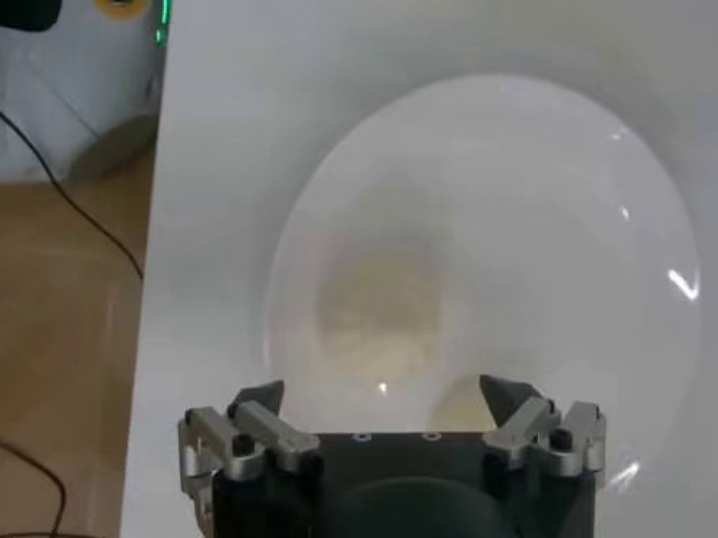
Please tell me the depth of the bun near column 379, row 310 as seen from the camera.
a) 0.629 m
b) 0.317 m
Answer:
b
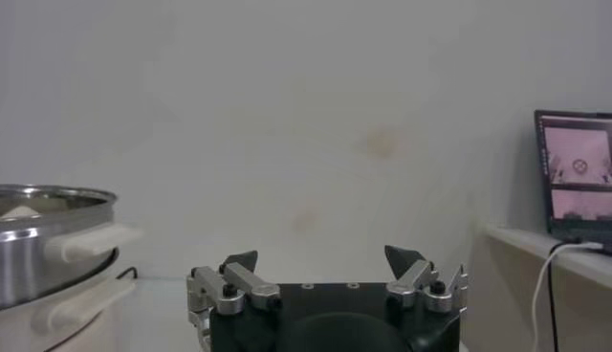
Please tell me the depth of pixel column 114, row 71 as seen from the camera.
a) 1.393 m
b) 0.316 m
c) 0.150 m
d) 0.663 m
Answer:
d
